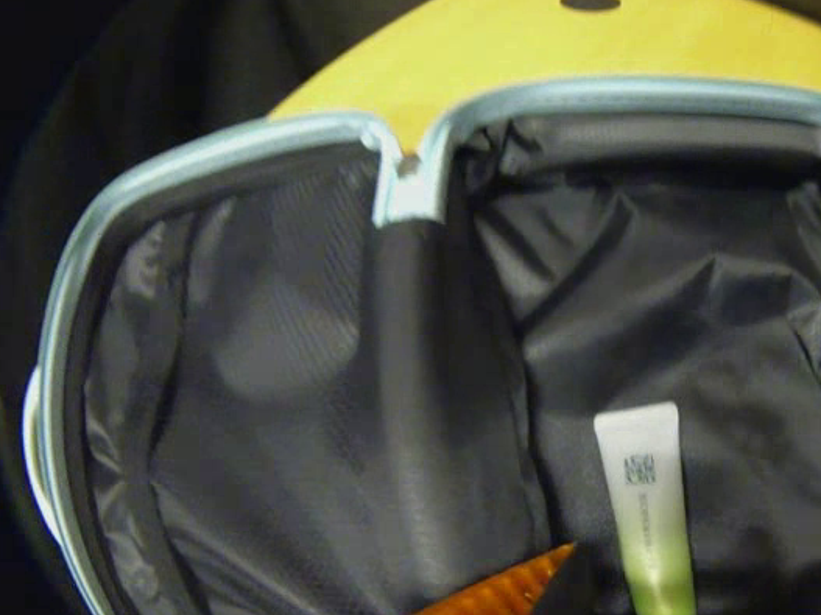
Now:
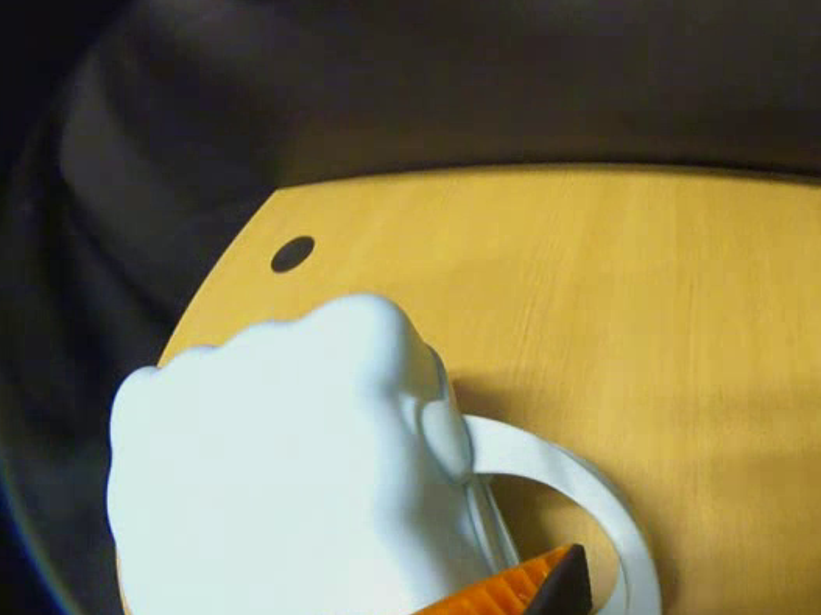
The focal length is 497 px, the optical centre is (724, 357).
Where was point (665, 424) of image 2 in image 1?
out of view
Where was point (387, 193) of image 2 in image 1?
out of view
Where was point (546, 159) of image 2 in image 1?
out of view
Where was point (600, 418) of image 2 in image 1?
out of view
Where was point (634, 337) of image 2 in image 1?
out of view
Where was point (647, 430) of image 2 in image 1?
out of view
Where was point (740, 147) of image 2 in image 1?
out of view
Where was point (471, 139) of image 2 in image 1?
out of view
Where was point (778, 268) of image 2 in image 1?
out of view
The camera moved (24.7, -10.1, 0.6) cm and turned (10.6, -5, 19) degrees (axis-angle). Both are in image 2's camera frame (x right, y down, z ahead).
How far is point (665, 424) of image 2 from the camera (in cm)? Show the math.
Same point in image 1: out of view, so can't triangulate
Depth ≈ 30.8 cm
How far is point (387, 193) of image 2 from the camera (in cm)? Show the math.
Same point in image 1: out of view, so can't triangulate
Depth ≈ 41.9 cm
